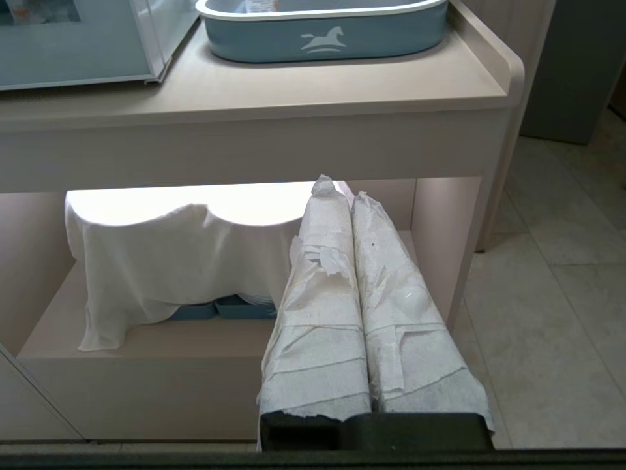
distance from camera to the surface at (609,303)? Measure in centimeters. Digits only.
132.3
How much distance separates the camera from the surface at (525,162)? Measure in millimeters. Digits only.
1859
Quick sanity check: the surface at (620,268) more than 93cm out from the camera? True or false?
true
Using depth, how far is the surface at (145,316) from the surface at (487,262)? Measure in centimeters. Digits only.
113.1
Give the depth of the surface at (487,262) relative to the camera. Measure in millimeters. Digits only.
1469
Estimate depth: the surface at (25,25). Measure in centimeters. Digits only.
45.3
